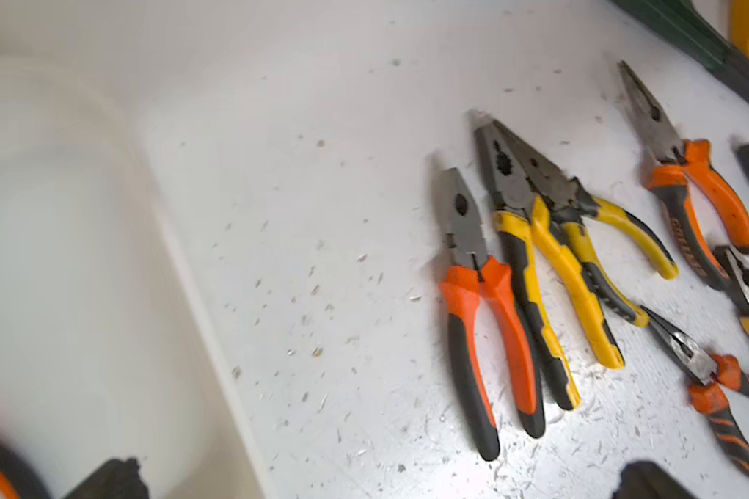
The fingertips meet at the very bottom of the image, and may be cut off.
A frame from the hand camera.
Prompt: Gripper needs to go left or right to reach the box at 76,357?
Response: left

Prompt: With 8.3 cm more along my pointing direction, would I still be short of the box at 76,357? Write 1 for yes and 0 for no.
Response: 1

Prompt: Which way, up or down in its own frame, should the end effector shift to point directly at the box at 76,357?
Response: down

